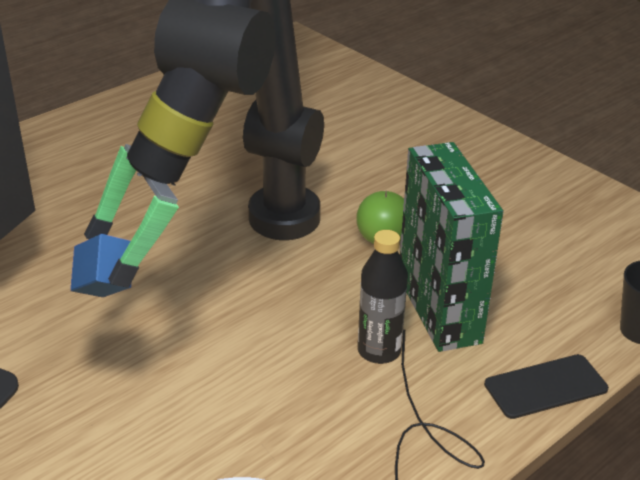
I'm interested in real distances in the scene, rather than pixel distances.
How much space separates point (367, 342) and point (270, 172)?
12.46 inches

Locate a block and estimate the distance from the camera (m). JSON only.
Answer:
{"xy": [97, 265], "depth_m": 1.033}

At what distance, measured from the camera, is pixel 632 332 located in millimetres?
1311

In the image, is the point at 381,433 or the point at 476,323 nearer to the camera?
the point at 381,433

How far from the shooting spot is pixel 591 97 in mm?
3784

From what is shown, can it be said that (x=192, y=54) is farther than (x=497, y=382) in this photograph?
No

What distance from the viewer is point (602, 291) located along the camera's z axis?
140.4cm

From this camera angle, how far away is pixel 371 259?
3.970ft

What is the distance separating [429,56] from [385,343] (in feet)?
9.61

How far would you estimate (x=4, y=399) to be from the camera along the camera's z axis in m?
1.21

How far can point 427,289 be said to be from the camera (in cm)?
130.2

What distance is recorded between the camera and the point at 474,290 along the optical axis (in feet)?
4.10

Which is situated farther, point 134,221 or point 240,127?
point 240,127

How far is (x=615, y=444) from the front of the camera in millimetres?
2408

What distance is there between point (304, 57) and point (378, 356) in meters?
0.86

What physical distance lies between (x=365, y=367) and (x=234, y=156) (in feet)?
1.75

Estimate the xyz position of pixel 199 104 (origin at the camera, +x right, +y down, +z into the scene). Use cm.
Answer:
(-11.7, -13.2, 97.8)

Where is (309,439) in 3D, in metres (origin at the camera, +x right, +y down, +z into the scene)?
(-0.012, 0.234, 1.177)
